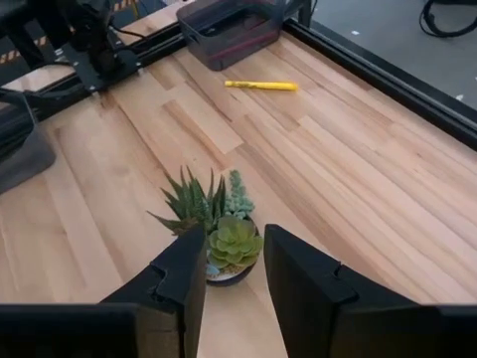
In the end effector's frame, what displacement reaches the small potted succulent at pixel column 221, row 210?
Right by 5 mm / down by 114 mm / forward by 258 mm
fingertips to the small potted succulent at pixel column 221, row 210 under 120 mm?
No
